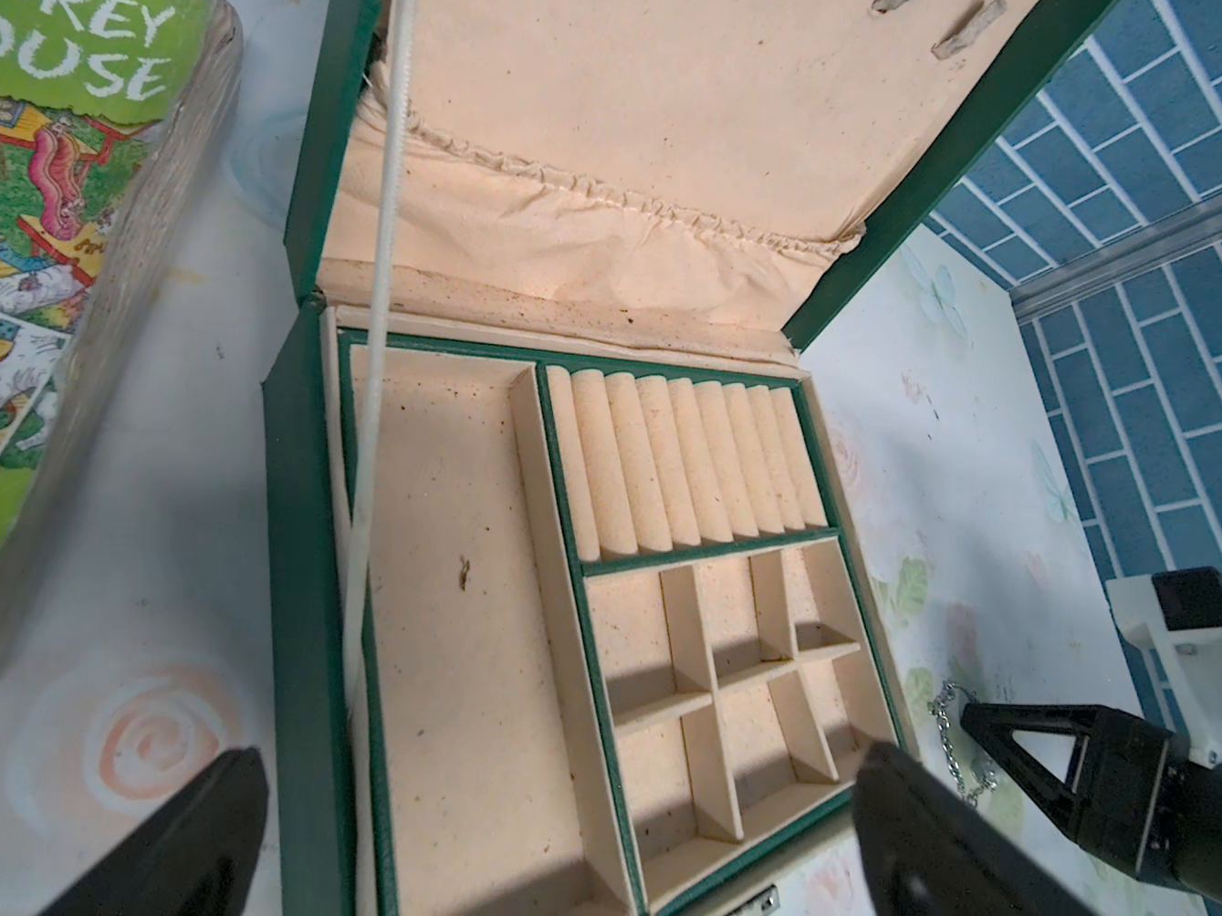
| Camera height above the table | 8.2 inches |
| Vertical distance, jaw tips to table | 4.7 inches |
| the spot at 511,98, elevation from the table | 4.0 inches |
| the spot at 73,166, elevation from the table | 1.2 inches |
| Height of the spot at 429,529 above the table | 1.8 inches |
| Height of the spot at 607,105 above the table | 4.3 inches |
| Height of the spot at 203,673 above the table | 0.0 inches |
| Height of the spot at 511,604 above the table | 1.8 inches |
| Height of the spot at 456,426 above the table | 1.8 inches |
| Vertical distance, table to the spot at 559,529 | 2.3 inches |
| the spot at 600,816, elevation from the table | 2.2 inches |
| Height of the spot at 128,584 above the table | 0.0 inches |
